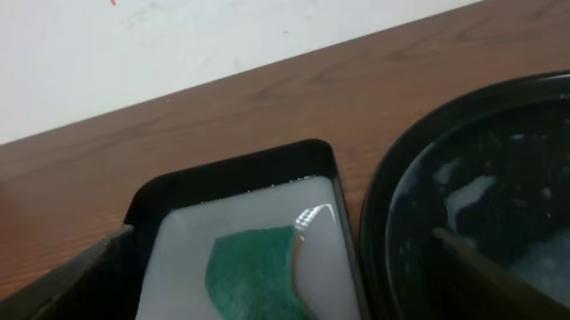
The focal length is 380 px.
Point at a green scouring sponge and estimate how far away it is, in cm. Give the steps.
Location: (250, 265)
Endpoints: (205, 285), (292, 275)
Apparent size = sqrt((292 - 205)^2 + (285 - 275)^2) = 88 px
Actual size: about 6.1 cm
Distance from the camera = focal length * actual size / apparent size = 380 * 6.1 / 88 = 26.3 cm
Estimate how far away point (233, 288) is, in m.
0.249
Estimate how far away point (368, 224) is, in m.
0.283
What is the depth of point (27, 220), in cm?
43.4
